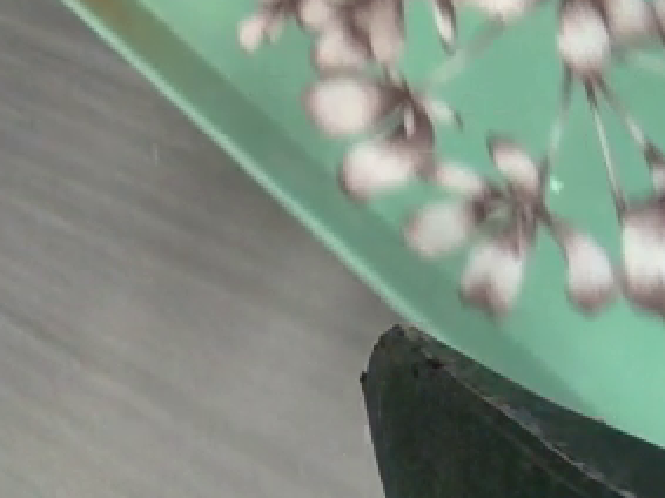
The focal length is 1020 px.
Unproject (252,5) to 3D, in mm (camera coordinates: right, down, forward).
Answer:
(-22, -66, 278)

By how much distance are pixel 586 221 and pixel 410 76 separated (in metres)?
0.055

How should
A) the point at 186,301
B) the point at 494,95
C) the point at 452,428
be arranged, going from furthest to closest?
1. the point at 186,301
2. the point at 494,95
3. the point at 452,428

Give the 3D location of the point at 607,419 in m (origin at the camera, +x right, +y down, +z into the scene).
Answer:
(0.064, 0.041, 0.268)

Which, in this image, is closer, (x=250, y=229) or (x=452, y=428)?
(x=452, y=428)

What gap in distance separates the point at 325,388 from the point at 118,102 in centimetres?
10.0

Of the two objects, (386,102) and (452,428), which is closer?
(452,428)

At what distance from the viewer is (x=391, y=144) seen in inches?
10.76

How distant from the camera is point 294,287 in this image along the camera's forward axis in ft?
0.933

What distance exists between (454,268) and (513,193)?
0.077 ft

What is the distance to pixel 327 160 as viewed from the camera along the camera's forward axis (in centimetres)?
27.7

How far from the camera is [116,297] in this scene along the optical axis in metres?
0.295

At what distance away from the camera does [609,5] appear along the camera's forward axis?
0.854 feet

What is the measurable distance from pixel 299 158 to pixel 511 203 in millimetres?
54

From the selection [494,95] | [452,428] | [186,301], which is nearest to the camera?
[452,428]

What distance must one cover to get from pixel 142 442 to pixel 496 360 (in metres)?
0.103

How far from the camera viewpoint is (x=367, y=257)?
26.5cm

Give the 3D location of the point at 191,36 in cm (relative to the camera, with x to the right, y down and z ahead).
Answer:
(-3.9, -6.0, 28.2)

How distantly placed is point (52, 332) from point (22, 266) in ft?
0.073

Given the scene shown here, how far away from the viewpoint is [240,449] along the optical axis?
0.954ft

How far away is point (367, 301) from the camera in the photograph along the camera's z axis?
28.0 cm

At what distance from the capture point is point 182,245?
11.42 inches
